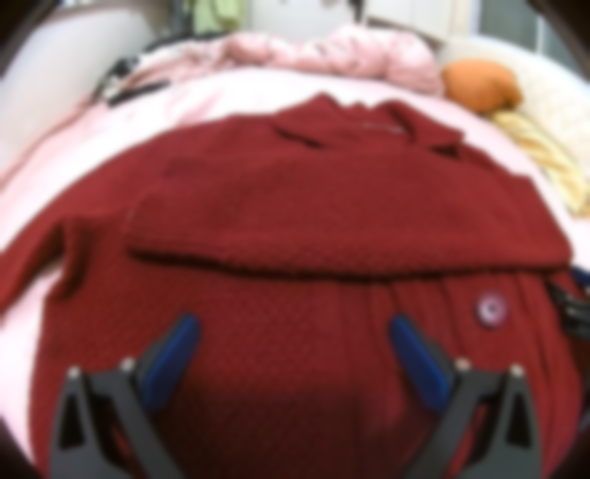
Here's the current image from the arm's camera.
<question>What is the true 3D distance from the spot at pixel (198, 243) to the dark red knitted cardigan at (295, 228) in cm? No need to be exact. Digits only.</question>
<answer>5</answer>
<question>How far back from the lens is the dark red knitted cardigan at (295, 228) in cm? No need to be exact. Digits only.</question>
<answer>12</answer>
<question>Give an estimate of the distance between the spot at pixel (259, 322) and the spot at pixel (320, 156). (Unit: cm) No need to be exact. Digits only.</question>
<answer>13</answer>
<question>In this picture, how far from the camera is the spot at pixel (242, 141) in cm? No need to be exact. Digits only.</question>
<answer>19</answer>
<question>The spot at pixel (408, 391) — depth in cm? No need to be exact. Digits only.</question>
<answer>7</answer>
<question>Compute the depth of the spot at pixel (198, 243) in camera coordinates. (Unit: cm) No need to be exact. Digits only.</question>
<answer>11</answer>
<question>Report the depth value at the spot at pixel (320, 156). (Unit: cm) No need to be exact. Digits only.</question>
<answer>16</answer>
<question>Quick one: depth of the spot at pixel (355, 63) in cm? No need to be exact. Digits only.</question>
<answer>52</answer>
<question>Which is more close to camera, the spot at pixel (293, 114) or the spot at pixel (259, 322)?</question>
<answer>spot at pixel (259, 322)</answer>
